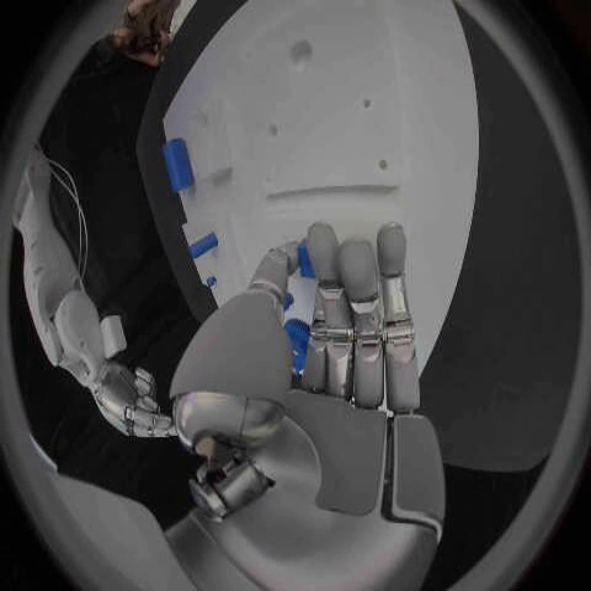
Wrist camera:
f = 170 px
Query: What's the depth to the surface at [339, 344]?
[A] 44 centimetres
[B] 20 centimetres
[C] 95 centimetres
[D] 10 centimetres
Result: [D] 10 centimetres
Query: Which is nearer to the camera, would you say: the surface at [445, 349] or the surface at [180, 216]?
[A] the surface at [180, 216]
[B] the surface at [445, 349]
Result: [B] the surface at [445, 349]
Query: Could you figure out which of the surface at [267, 221] and the surface at [410, 299] is farther away?
[A] the surface at [410, 299]
[B] the surface at [267, 221]
Result: [B] the surface at [267, 221]
Query: In this picture, how far from the camera is the surface at [323, 115]?
[A] 8 centimetres
[B] 18 centimetres
[C] 12 centimetres
[D] 27 centimetres
Result: [A] 8 centimetres
Query: At what distance from the camera does the surface at [350, 324] appear?
[A] 16 centimetres
[B] 10 centimetres
Result: [B] 10 centimetres
Query: How far apart, point to point, are the surface at [180, 216] and the surface at [445, 349]?
[A] 21 centimetres
[B] 97 centimetres
[C] 209 centimetres
[D] 45 centimetres
Result: [D] 45 centimetres
